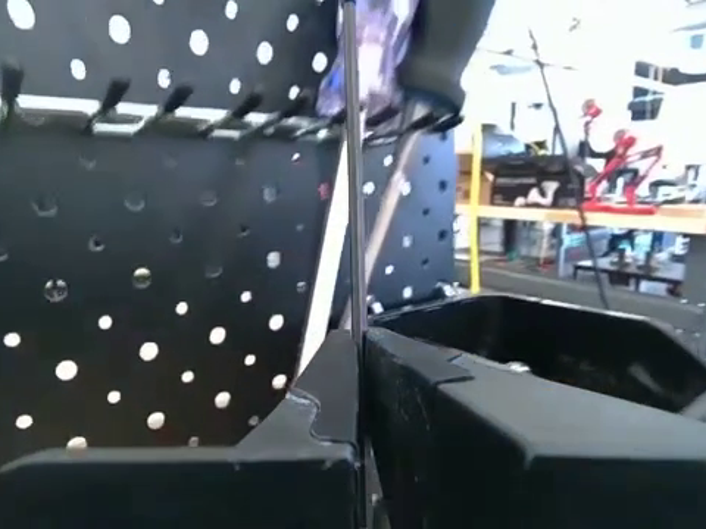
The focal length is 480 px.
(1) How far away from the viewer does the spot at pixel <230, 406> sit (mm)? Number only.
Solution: 179
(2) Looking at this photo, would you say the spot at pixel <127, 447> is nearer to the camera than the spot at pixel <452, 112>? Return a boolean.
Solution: True
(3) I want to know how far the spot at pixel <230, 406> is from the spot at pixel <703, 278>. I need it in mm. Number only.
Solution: 2064
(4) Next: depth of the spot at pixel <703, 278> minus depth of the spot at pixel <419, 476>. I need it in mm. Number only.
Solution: 1713
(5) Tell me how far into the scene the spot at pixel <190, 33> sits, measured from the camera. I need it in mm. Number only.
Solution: 153
